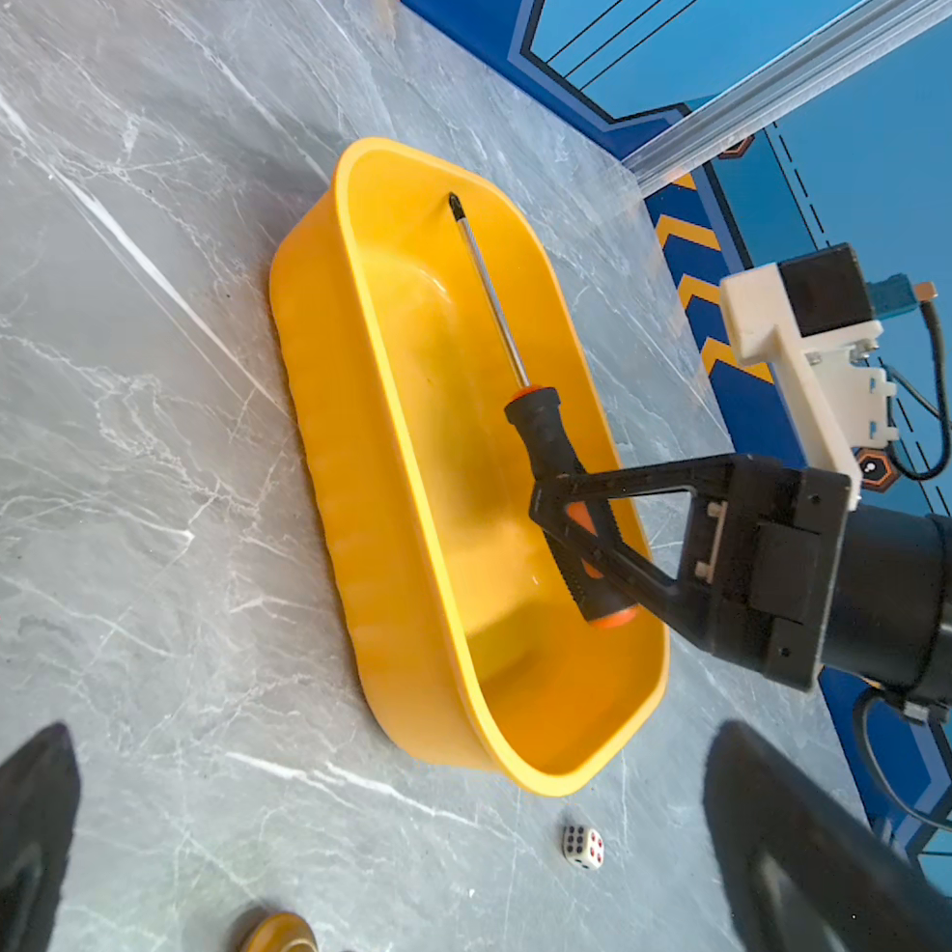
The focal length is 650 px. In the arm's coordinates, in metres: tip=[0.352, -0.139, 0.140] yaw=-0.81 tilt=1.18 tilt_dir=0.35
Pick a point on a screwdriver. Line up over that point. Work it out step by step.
Screwdriver: pixel (537, 429)
Where the gripper would land: (54, 791)
Offset right in the picture ≈ 0.145 m
Offset up in the picture ≈ 0.129 m
Picture right, in the arm's axes = (cos(yaw), sin(yaw)) = (cos(-0.81), sin(-0.81)) = (0.689, -0.724)
Picture up, in the arm's axes = (-sin(yaw), cos(yaw)) = (0.724, 0.689)
Move = offset right × picture right + offset up × picture up = 0.145 × (0.689, -0.724) + 0.129 × (0.724, 0.689) = (0.193, -0.016) m
Target = tip + move = (0.352, -0.139) + (0.193, -0.016) = (0.545, -0.155) m
Length of the move = √(0.193² + (-0.016)²) = 0.194 m
Lined up before moving (within 0.02 m)? 0.194 ≥ 0.02, so no
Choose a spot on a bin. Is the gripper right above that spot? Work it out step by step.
Bin: pixel (315, 443)
Where the gripper would land: (54, 791)
Offset right in the picture ≈ 0.064 m
Offset up in the picture ≈ 0.112 m
Picture right, in the arm's axes = (cos(yaw), sin(yaw)) = (cos(-0.81), sin(-0.81)) = (0.689, -0.724)
Picture up, in the arm's axes = (-sin(yaw), cos(yaw)) = (0.724, 0.689)
Move = offset right × picture right + offset up × picture up = 0.064 × (0.689, -0.724) + 0.112 × (0.724, 0.689) = (0.125, 0.031) m
Target = tip + move = (0.352, -0.139) + (0.125, 0.031) = (0.477, -0.108) m
Length of the move = √(0.125² + 0.031²) = 0.129 m
Lined up (within 0.02 m)? 0.129 ≥ 0.02, so no
